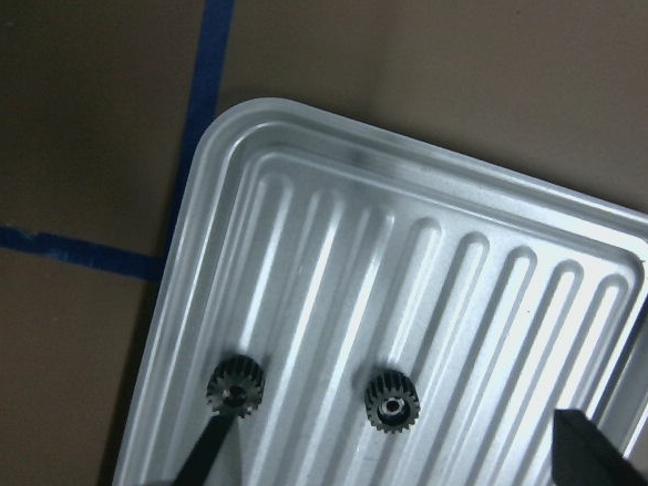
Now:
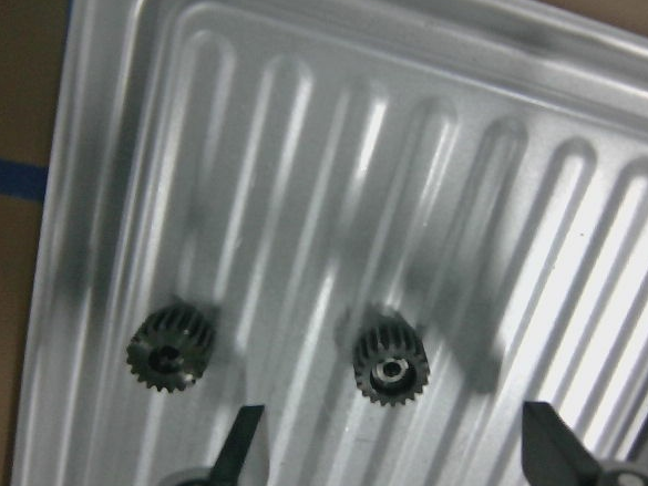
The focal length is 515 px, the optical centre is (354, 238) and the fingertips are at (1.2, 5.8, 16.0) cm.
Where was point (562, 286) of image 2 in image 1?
[514, 348]
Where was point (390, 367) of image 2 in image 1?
[391, 404]
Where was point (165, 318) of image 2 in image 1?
[235, 365]
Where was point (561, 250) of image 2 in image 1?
[513, 322]
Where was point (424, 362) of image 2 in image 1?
[416, 401]
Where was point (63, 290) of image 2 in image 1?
[163, 343]
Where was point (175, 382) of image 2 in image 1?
[239, 412]
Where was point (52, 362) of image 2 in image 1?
[149, 395]
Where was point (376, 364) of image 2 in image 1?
[381, 402]
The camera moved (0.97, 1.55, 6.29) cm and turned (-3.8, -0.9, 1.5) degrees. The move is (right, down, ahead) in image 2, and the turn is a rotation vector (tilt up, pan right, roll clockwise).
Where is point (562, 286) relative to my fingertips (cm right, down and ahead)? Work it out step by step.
In image 1: (514, 348)
Lens distortion: small
Corrected for the turn = (514, 348) rotated by (3.8, 0.9, -1.5) degrees = (523, 309)
Disparity in x = 523 - 562 = -39 px
Pixels from centre = 523 - 354 = 169 px
Depth = (focal length * move right - pixels from centre * move ahead) / disparity = (515 * 0.97 - 169 * 6.29) / (-39) = (499.55 - 1063.01) / (-39) = -563.46 / (-39) = 14.4 cm
Right of the camera = (x - centre x) * depth / focal length = (562 - 354) * 14.4 / 515 = 5.8 cm
Down from the camera = (y - centre y) * depth / focal length = (286 - 238) * 14.4 / 515 = 1.3 cm
From the fingertips = (right, down, depth) - fingertips = (5.8, 1.3, 14.4) - (1.2, 5.8, 16.0) = (4.6, -4.5, -1.6) cm
Would closing now pinch that exact spot? no
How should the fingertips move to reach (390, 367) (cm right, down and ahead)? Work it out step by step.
In image 1: (391, 404)
Lens distortion: small, but the parallax is too slight for a reliable depth
Depth ≈ 14.9 cm
Right of the camera = (x - centre x) * depth / focal length = (390 - 354) * 14.9 / 515 = 1.0 cm
Down from the camera = (y - centre y) * depth / focal length = (367 - 238) * 14.9 / 515 = 3.7 cm
From the fingertips = (right, down, depth) - fingertips = (1.0, 3.7, 14.9) - (1.2, 5.8, 16.0) = (-0.2, -2.1, -1.1) cm
Would closing now pinch that exact spot? no
